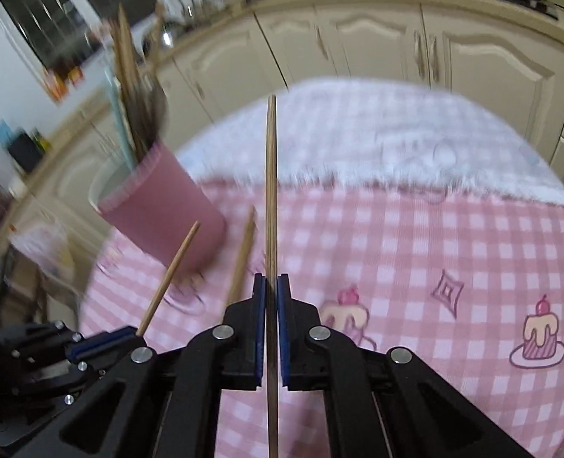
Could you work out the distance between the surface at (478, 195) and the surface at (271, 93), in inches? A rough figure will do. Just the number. 49
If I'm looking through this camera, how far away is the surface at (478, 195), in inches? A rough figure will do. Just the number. 7
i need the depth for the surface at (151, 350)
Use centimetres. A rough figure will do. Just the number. 7
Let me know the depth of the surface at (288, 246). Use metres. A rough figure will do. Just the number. 0.22
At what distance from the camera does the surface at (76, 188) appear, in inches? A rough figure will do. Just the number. 35
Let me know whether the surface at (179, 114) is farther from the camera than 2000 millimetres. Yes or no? No.
